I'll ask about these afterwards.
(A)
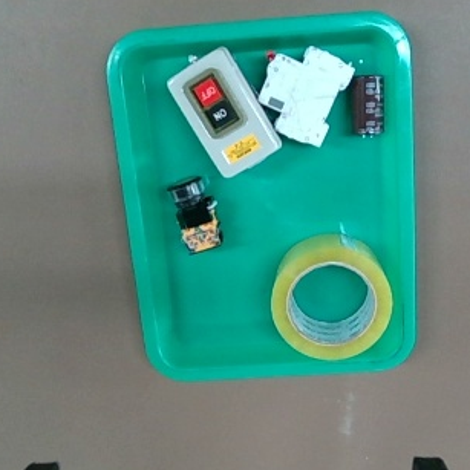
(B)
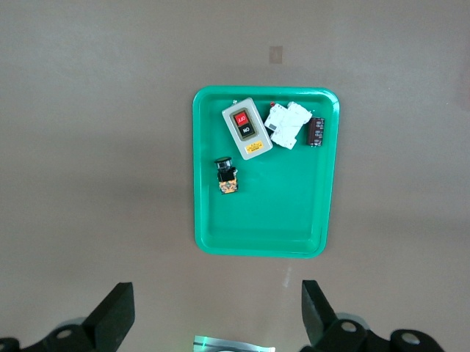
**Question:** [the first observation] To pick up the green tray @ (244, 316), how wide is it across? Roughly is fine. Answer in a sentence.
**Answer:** It measures about 26cm.

